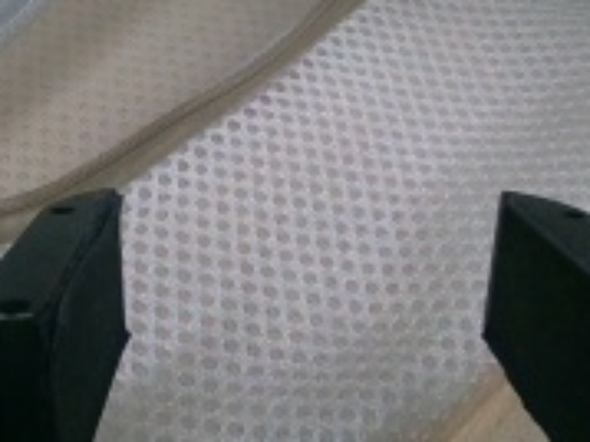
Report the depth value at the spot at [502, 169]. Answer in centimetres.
I'd say 15.9 cm.
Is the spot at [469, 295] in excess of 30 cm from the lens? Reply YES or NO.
NO
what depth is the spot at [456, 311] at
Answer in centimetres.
13.4 cm.
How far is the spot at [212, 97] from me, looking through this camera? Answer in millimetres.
Somewhere near 156 mm.
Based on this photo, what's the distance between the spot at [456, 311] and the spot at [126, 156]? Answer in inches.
Looks like 2.8 in.
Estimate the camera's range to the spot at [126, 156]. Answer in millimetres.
Around 144 mm.
